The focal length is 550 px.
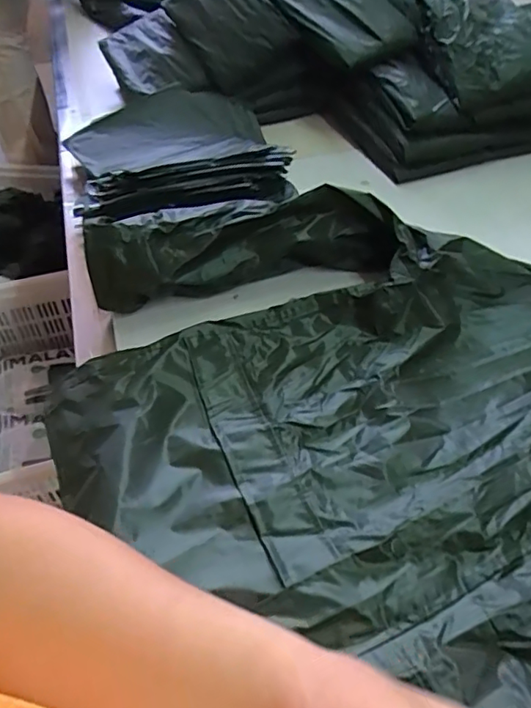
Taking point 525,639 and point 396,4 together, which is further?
point 396,4

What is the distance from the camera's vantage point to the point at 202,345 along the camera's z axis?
66.2cm

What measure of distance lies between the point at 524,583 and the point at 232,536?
252mm

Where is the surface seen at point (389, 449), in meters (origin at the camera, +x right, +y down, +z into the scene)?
(0.126, 0.096, 0.571)

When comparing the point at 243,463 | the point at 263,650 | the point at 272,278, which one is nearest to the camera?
the point at 263,650

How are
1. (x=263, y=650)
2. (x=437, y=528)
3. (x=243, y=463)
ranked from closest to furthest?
(x=263, y=650), (x=437, y=528), (x=243, y=463)

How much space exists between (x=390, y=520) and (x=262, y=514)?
0.388 feet

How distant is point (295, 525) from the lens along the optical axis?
1.725 ft

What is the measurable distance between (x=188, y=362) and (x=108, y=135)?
0.563m

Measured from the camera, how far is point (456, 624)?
0.463m

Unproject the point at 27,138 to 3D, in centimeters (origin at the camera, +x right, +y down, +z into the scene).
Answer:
(-75.9, -68.8, 167.6)

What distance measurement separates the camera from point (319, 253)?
0.741 m

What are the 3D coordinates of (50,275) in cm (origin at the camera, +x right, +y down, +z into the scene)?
(-55.8, -20.3, 139.8)

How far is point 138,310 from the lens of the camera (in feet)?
2.349

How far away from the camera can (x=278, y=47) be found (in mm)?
1011

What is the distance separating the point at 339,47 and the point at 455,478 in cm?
84.7

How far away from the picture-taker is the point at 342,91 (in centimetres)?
103.8

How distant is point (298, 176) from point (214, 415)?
49.0cm

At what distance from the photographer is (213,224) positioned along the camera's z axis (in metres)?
0.697

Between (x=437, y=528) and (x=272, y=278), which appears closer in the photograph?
(x=437, y=528)

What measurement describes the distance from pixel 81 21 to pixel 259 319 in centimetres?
149.4

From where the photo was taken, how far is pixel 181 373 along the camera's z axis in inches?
25.02

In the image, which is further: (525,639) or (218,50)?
(218,50)
